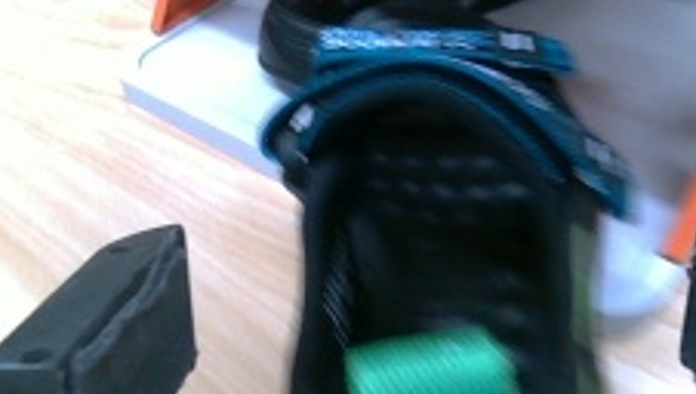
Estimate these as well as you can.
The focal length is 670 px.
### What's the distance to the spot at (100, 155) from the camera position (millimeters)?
267 mm

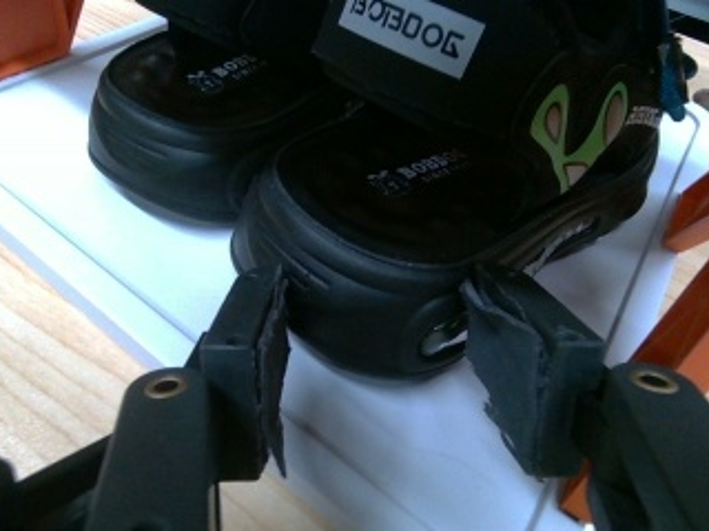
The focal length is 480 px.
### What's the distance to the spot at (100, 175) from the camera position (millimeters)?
157 mm

